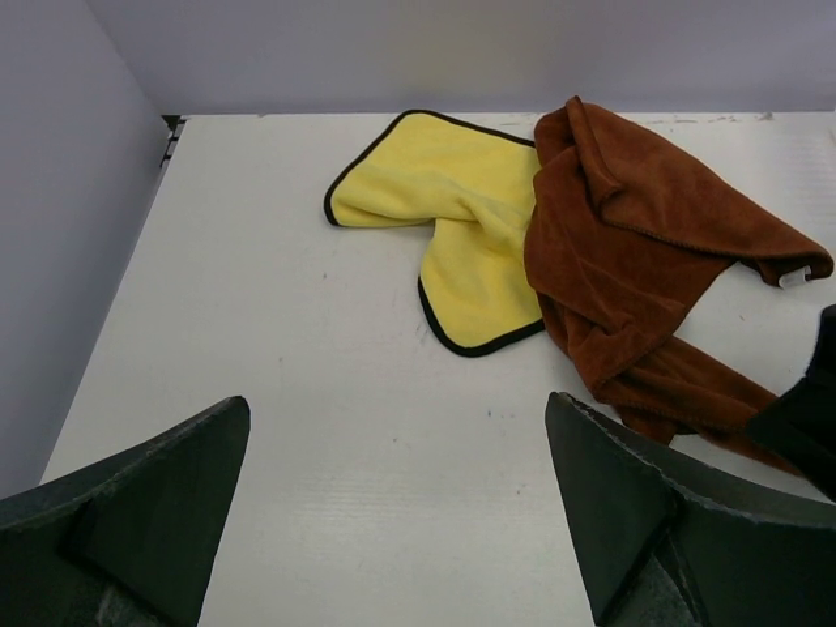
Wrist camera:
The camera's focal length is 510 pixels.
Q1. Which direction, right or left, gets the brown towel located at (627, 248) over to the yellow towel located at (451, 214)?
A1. Left.

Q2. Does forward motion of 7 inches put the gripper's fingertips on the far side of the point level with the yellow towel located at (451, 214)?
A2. No.

